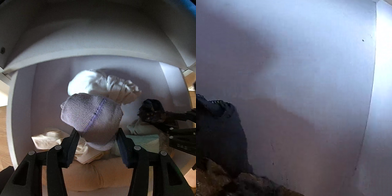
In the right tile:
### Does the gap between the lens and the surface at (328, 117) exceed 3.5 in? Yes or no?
yes

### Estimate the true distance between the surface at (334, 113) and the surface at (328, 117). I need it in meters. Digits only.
0.007

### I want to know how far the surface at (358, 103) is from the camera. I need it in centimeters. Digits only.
18.2

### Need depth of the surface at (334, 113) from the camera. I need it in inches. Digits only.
6.8

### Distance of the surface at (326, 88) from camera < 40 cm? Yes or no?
yes

